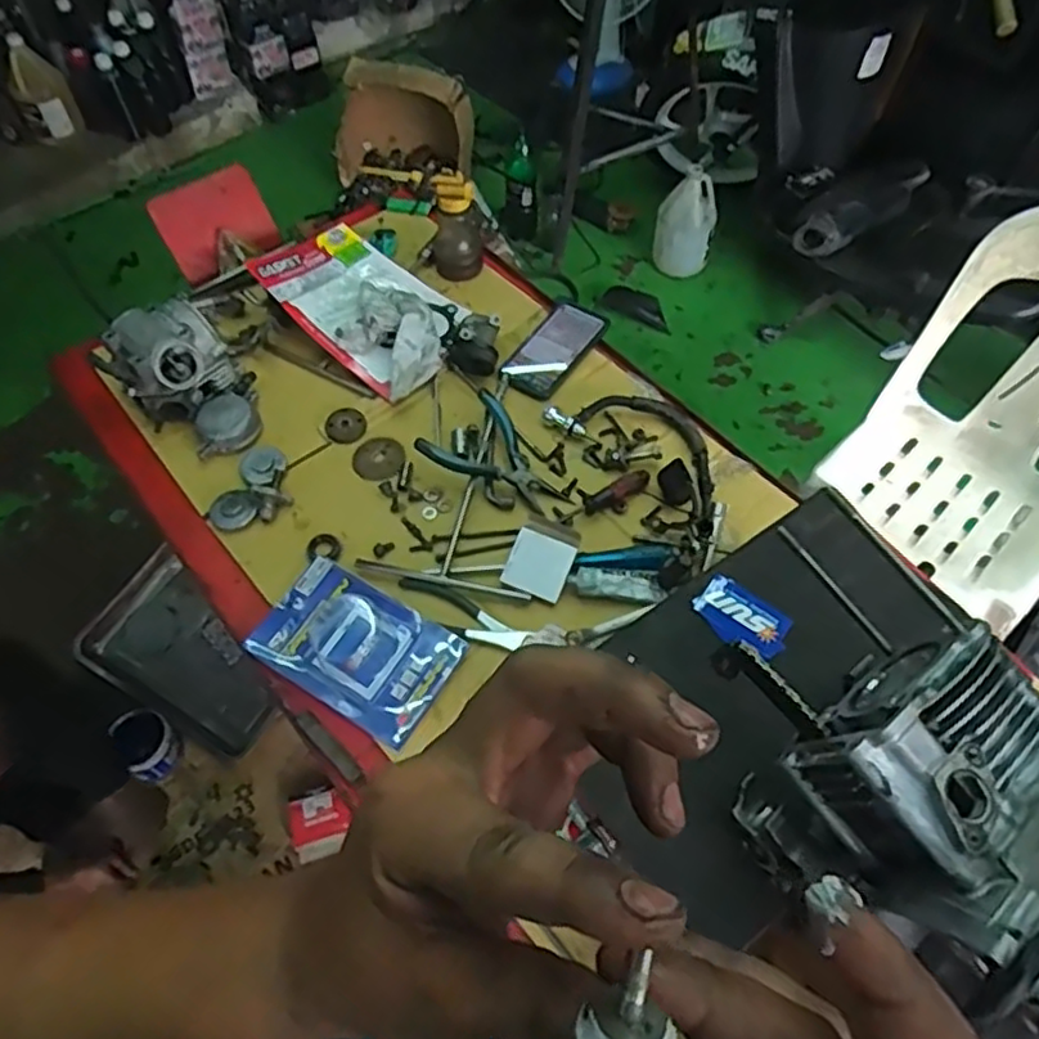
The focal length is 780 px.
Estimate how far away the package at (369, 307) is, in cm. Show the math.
Opposite edges: (252, 258), (429, 382)
Actual size parallel to the image plane: about 29.3 cm
Size in the image = sqrt((429 - 252)^2 + (382 - 258)^2) = 216 px
Distance from the camera = focal length * actual size / size in the image = 780 * 29.3 / 216 = 105.8 cm
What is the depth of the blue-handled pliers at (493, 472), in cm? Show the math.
Opposite edges: (478, 390), (567, 501)
Actual size parallel to the image plane: about 16.6 cm
Size in the image = sqrt((567 - 478)^2 + (501 - 390)^2) = 142 px
Distance from the camera = focal length * actual size / size in the image = 780 * 16.6 / 142 = 91.2 cm
